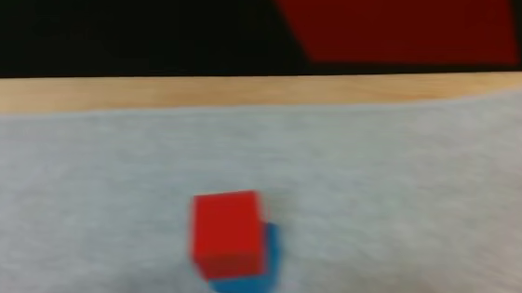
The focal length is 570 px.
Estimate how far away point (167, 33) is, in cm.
48.4
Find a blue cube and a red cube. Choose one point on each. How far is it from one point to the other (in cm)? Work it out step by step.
Blue cube: pixel (253, 286), depth: about 36.6 cm
Red cube: pixel (228, 226), depth: about 32.2 cm
Difference across the image: about 4.2 cm
Depth difference = 36.6 - 32.2 = 4.4 cm
Straight-line distance = sqrt(difference across the image^2 + depth difference^2) = sqrt(4.2^2 + 4.4^2) = 6.1 cm
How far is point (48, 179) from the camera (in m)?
0.43
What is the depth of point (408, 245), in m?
0.40
